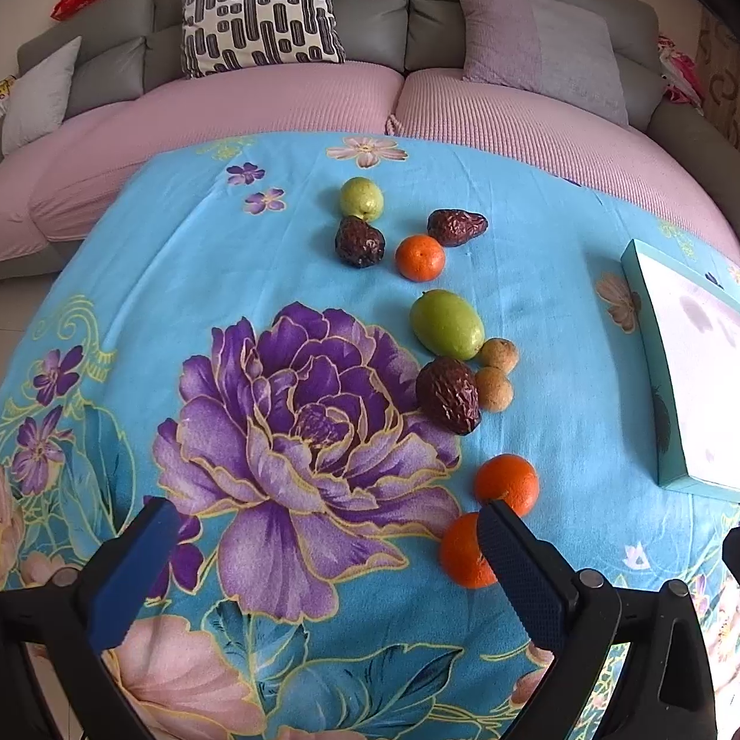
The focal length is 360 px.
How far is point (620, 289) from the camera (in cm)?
24.1
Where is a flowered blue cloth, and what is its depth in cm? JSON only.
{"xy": [200, 275], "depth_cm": 26.3}
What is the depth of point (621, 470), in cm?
17.5
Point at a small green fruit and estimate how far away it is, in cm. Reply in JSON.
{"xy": [361, 199], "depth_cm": 26.6}
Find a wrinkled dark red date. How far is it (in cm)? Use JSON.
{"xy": [449, 395], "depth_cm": 18.5}
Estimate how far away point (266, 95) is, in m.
0.46
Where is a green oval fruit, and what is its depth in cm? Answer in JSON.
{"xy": [446, 325], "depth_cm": 20.4}
